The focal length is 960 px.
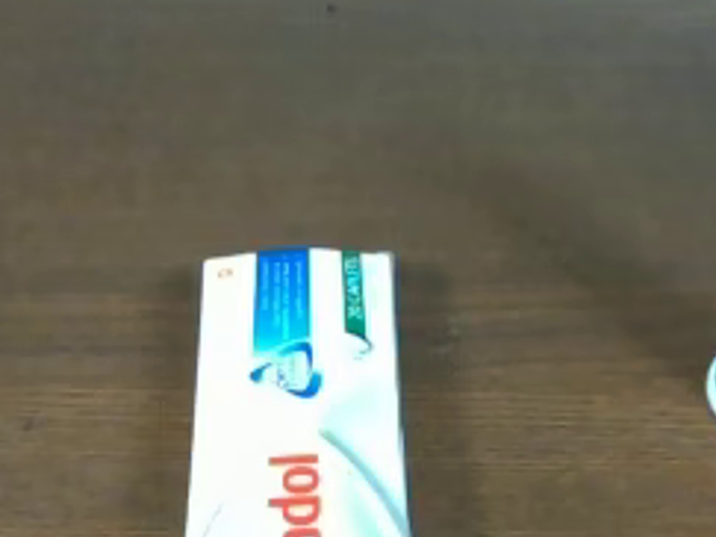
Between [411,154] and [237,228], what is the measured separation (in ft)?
0.219

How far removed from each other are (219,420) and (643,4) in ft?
0.872

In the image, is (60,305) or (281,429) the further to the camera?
(60,305)

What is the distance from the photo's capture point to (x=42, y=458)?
25.1cm

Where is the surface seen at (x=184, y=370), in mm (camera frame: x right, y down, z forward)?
(-49, 29, 271)

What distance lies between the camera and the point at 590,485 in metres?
0.240

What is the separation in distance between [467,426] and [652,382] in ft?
0.178

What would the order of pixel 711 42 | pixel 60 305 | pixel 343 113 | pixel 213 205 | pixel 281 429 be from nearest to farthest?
pixel 281 429 → pixel 60 305 → pixel 213 205 → pixel 343 113 → pixel 711 42

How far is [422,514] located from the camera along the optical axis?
0.774 ft

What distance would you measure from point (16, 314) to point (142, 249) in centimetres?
4.3

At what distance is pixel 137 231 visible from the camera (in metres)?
0.311

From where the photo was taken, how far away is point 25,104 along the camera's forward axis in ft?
1.185

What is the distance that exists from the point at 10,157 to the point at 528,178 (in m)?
0.178

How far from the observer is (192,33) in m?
0.389

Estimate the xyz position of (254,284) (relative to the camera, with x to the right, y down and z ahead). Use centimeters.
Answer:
(-2.7, 0.5, 25.3)

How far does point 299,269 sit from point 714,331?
0.121 m

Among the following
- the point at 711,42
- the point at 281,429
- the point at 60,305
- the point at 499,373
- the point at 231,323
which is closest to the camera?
the point at 281,429

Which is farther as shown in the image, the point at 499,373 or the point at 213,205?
the point at 213,205

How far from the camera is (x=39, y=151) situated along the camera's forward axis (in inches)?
13.44

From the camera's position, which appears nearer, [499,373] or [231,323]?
[231,323]

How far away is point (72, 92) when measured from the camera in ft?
1.196

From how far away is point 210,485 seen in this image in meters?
0.212

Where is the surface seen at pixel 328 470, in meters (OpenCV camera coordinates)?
(-0.007, 0.046, 0.212)
